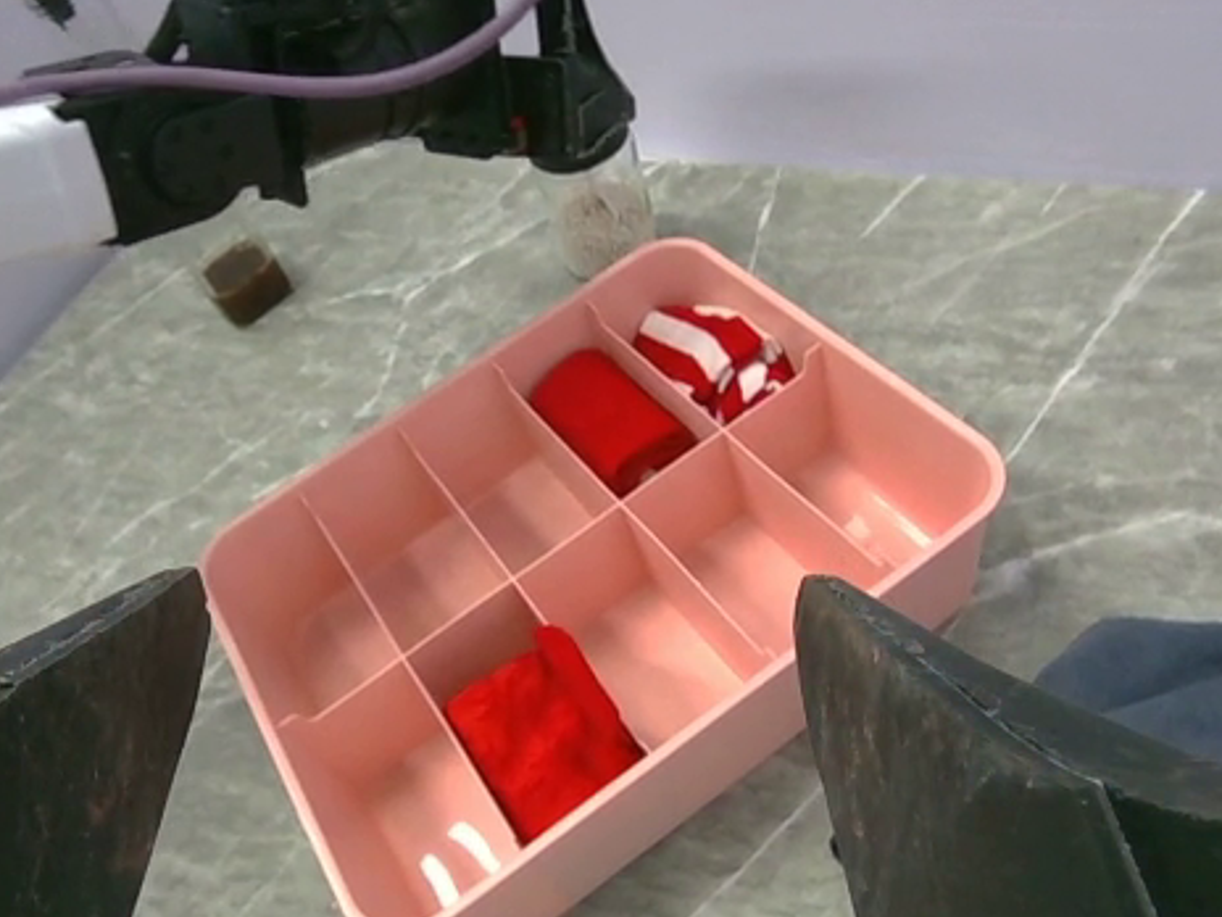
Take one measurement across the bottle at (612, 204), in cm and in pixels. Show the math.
Actual span ≈ 6.3 cm
Edge pixels: (554, 231), (648, 189)
Apparent span = √((648 - 554)² + (231 - 189)²) = 103 px
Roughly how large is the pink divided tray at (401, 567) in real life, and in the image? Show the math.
Actual span ≈ 30.5 cm
Edge pixels: (293, 799), (868, 359)
Apparent span = √((868 - 293)² + (799 - 359)²) = 724 px
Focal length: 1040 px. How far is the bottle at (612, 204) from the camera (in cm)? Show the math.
Distance from the camera = focal length · actual span / apparent span = 1040 · 6.3 / 103 = 63.6 cm
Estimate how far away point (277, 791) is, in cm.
51.0
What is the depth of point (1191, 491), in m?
0.461
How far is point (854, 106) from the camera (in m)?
0.634
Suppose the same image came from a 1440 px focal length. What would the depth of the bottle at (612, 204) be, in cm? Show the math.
Distance from the camera = focal length · actual span / apparent span = 1440 · 6.3 / 103 = 88.1 cm
